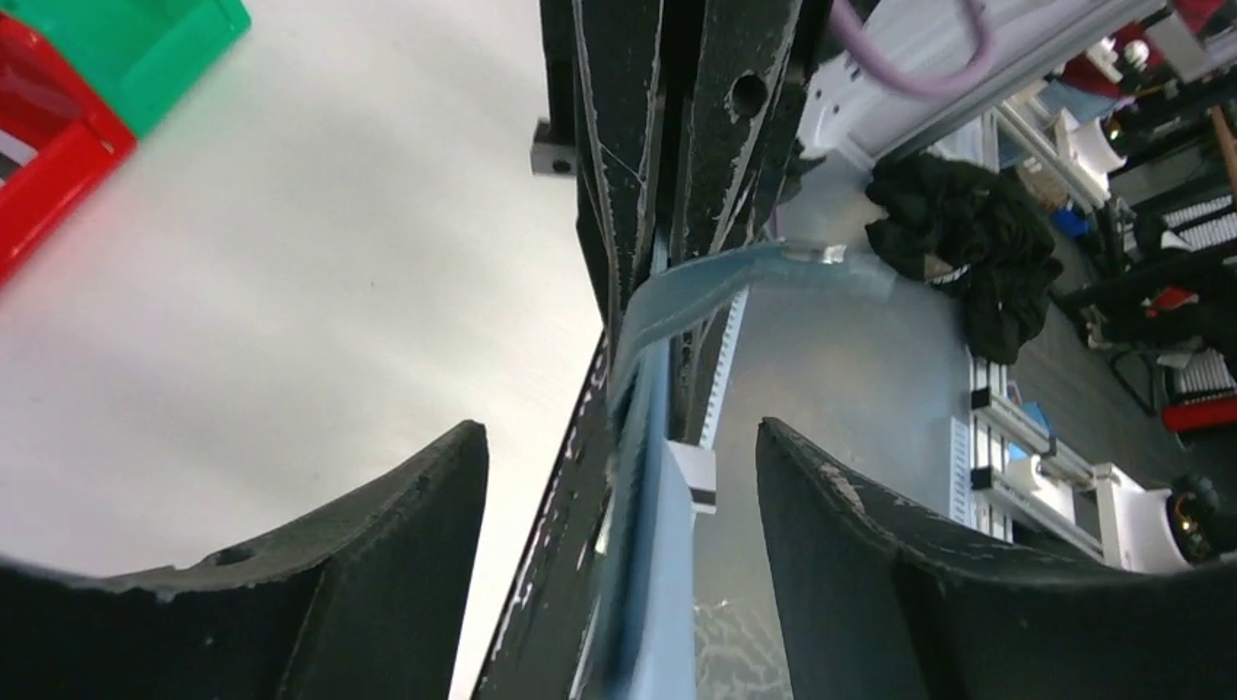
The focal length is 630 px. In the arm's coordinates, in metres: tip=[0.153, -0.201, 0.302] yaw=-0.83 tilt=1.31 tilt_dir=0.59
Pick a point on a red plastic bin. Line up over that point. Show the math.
Red plastic bin: at (57, 117)
Where the gripper would land: (384, 542)
Error right in the picture ≈ -0.206 m
Error up in the picture ≈ 0.210 m
Picture right, in the arm's axes = (cos(yaw), sin(yaw)) = (cos(-0.83), sin(-0.83)) = (0.675, -0.738)
Picture up, in the arm's axes = (-sin(yaw), cos(yaw)) = (0.738, 0.675)
Move = error right × picture right + error up × picture up = -0.206 × (0.675, -0.738) + 0.210 × (0.738, 0.675) = (0.016, 0.294) m
Target = tip + move = (0.153, -0.201) + (0.016, 0.294) = (0.169, 0.093) m
Length of the move = √(0.016² + 0.294²) = 0.294 m
Lined up to begin with (within 0.02 m)? 0.294 ≥ 0.02, so no
